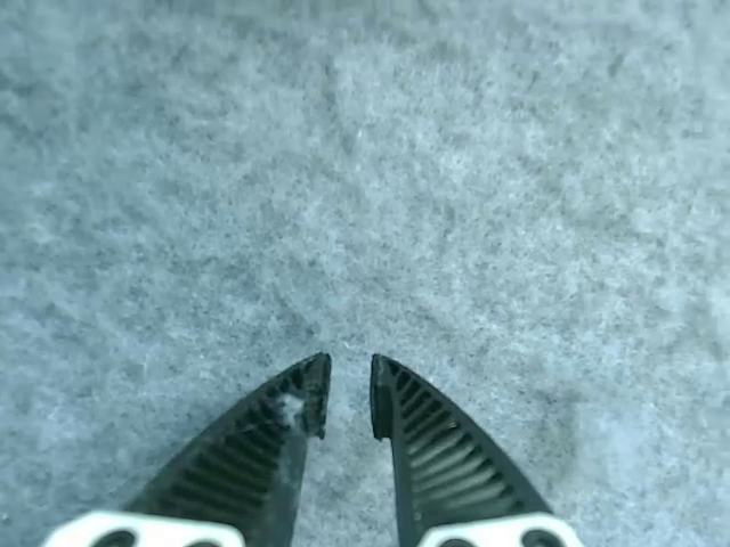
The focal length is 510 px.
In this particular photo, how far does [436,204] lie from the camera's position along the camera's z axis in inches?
5.62

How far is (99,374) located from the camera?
12.2 centimetres

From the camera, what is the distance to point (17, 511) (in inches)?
4.55

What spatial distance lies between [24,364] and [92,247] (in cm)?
3.0

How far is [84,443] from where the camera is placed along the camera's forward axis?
12.0 cm

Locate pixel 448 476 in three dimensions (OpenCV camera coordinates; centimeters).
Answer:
(1.2, 3.4, 8.7)

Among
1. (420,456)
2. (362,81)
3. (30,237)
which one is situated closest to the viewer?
(420,456)

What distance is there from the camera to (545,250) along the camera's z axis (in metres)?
0.149

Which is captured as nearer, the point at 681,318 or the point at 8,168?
the point at 8,168

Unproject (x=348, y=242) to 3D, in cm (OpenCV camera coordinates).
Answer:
(-0.8, -0.9, 13.6)

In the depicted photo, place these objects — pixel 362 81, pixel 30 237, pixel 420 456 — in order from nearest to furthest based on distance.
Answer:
pixel 420 456 → pixel 30 237 → pixel 362 81

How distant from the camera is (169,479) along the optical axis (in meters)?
0.083

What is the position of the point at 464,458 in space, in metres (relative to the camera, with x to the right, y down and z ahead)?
(0.015, 0.033, 0.092)

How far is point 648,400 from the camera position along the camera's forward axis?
0.495 feet

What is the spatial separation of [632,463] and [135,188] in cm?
15.4

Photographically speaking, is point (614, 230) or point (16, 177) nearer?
point (16, 177)

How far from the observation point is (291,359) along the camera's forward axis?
0.131 m

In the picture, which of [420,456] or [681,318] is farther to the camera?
[681,318]

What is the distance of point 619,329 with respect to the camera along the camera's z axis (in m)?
0.151

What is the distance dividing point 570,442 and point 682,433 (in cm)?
3.7

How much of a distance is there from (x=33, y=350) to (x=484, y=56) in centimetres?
14.0

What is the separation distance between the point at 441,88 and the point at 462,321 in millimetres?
66

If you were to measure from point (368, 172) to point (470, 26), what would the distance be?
0.054m
